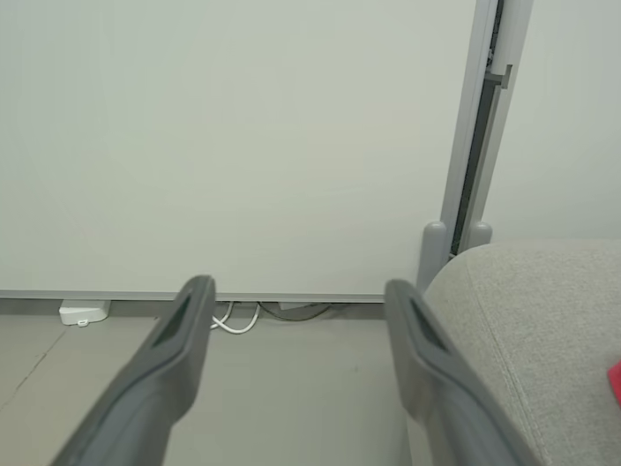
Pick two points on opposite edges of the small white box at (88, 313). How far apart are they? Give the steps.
Real size: about 9.9 cm
Edge pixels: (59, 313), (108, 313)
Size in the image = 108 - 59 = 49 px
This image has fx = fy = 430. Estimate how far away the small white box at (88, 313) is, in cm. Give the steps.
Distance = focal length * real size / size in the image = 430 * 9.9 / 49 = 86.9 cm
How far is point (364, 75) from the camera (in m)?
0.64
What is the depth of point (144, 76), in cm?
65.1
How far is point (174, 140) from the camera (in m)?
0.70
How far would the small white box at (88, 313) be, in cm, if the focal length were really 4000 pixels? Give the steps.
Distance = focal length * real size / size in the image = 4000 * 9.9 / 49 = 808.2 cm
